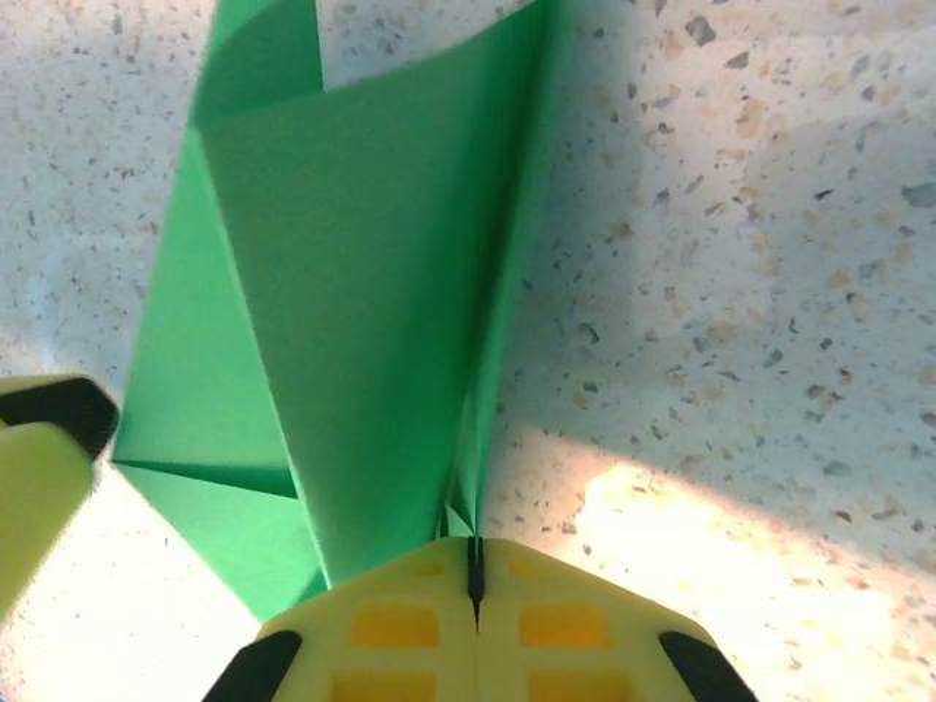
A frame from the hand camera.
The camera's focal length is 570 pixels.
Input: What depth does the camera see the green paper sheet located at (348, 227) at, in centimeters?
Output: approx. 8 cm
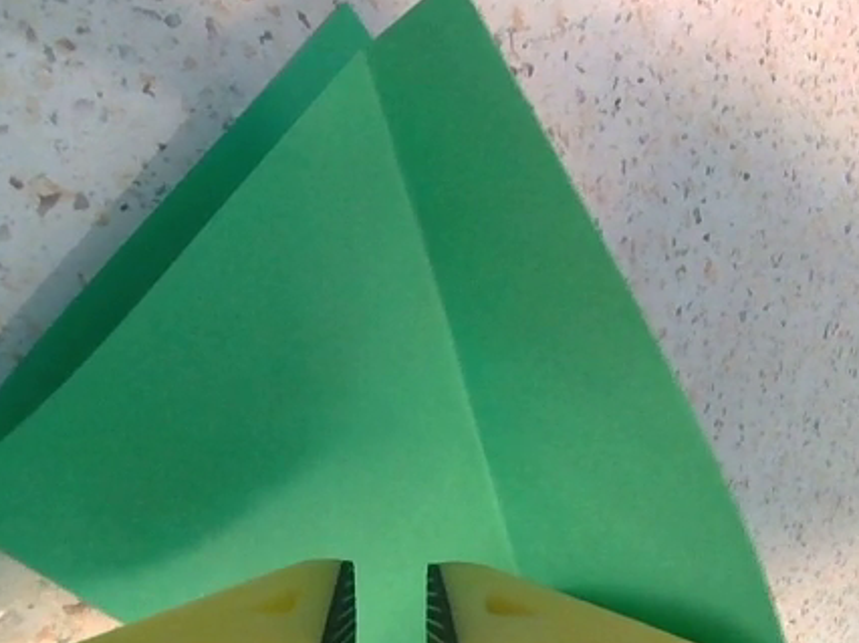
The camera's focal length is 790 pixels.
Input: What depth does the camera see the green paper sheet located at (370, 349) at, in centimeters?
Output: approx. 13 cm
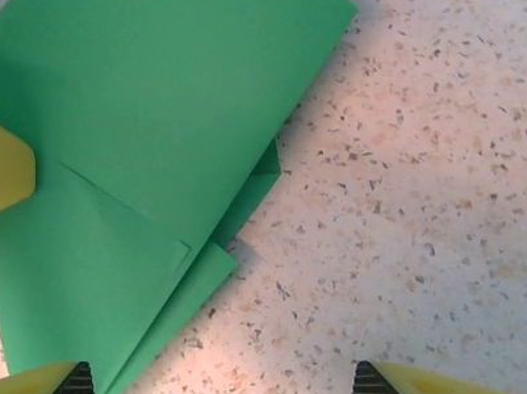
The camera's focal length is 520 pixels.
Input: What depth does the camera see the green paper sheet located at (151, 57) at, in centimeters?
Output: approx. 16 cm
